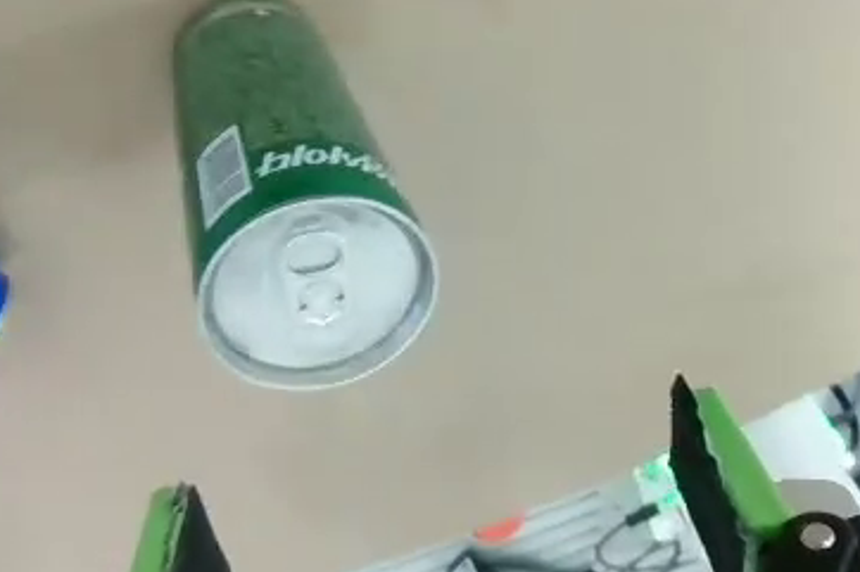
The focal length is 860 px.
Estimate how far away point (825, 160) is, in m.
0.387
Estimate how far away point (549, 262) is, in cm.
37.6
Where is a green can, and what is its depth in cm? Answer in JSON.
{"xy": [295, 200], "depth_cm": 16.8}
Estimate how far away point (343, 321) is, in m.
0.186
